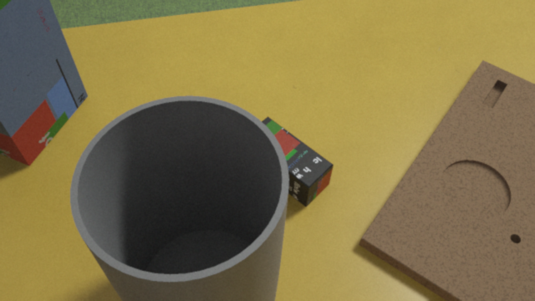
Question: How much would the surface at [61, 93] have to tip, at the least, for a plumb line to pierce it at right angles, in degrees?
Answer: 90°

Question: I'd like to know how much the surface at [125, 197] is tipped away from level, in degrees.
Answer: 90°

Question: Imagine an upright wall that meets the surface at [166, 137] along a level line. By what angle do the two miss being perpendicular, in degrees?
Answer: 90°

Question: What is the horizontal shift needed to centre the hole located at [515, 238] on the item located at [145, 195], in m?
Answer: 0.20 m

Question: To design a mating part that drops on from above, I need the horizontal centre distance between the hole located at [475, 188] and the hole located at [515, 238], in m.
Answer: 0.04 m

